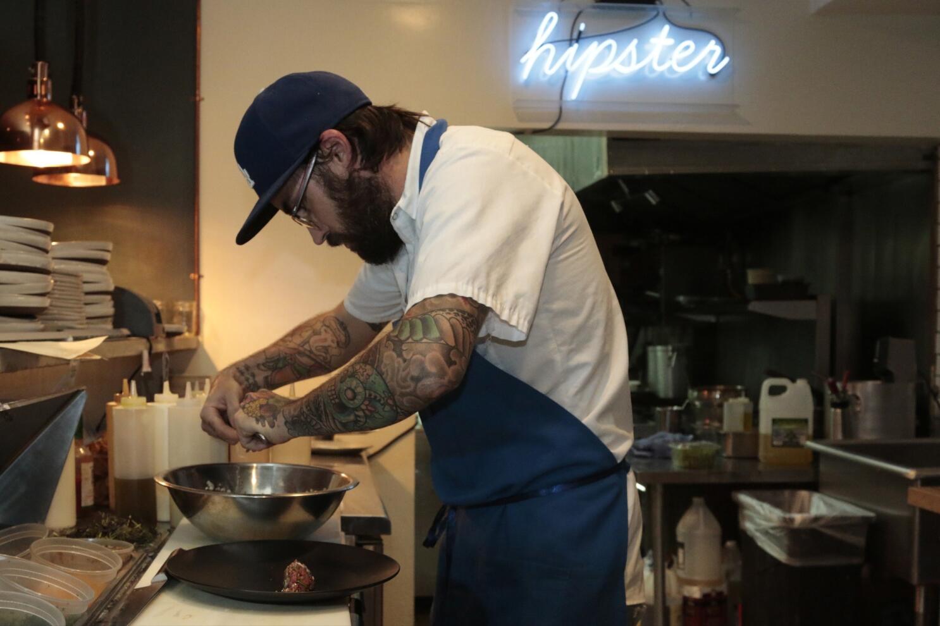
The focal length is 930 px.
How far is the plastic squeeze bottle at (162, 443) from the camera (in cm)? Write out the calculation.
Endpoints: (166, 380), (158, 522)
True size ≈ 29.6 cm
Size in the image = √((166 - 158)² + (522 - 380)²) = 142 px
Depth = focal length · true size / size in the image = 930 · 29.6 / 142 = 193.9 cm
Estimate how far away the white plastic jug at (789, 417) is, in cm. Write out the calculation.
Endpoints: (785, 378), (785, 466)
True size ≈ 35.9 cm
Size in the image = 466 - 378 = 88 px
Depth = focal length · true size / size in the image = 930 · 35.9 / 88 = 379.4 cm
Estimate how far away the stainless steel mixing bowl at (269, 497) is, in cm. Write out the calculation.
Endpoints: (168, 490), (359, 483)
True size ≈ 31.6 cm
Size in the image = √((359 - 168)² + (490 - 483)²) = 191 px
Depth = focal length · true size / size in the image = 930 · 31.6 / 191 = 153.9 cm
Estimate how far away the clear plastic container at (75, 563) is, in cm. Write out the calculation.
Endpoints: (34, 541), (110, 584)
True size ≈ 13.1 cm
Size in the image = √((110 - 34)² + (584 - 541)²) = 87 px
Depth = focal length · true size / size in the image = 930 · 13.1 / 87 = 140.0 cm
